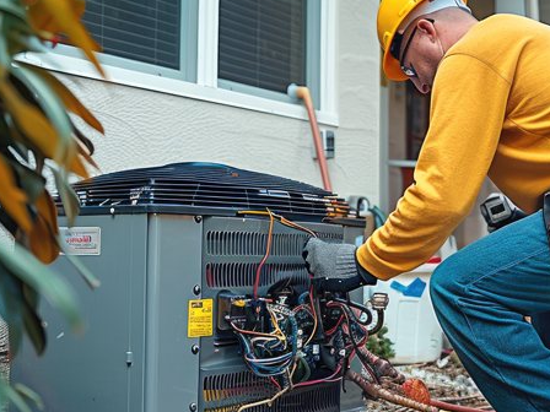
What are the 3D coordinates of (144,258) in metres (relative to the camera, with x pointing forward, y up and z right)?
(2.05, -0.15, -0.37)

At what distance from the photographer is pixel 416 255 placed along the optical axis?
1.90 meters

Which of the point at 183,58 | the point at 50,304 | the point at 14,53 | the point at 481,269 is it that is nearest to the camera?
the point at 14,53

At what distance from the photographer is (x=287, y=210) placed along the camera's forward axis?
2.41 meters

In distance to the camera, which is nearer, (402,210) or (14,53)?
(14,53)

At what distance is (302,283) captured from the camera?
242 cm

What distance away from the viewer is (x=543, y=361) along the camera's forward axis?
5.80ft

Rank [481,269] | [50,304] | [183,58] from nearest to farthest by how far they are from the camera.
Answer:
[481,269], [50,304], [183,58]

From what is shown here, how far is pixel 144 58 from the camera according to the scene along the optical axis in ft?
12.2

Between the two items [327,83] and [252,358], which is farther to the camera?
[327,83]

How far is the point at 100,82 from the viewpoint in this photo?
3.27 metres

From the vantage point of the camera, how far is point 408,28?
221 cm

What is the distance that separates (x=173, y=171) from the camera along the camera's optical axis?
2.31 metres

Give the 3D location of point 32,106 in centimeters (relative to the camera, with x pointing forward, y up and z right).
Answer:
(101, 14, -33)

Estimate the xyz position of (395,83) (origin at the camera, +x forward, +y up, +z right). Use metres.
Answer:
(7.25, 1.31, 1.30)

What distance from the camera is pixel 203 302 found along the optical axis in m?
2.13

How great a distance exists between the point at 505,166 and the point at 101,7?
2.39 meters

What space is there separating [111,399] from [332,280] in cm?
74

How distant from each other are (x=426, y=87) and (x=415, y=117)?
17.7 feet

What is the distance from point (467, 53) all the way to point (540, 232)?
54 centimetres

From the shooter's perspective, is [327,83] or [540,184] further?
[327,83]

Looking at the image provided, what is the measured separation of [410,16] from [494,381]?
3.83ft

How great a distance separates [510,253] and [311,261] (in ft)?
2.15
